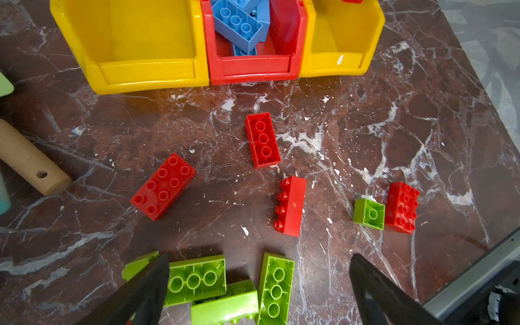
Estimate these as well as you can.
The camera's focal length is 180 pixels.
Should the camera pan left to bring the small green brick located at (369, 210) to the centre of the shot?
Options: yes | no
no

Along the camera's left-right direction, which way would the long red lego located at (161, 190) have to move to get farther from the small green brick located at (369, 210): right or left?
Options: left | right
left

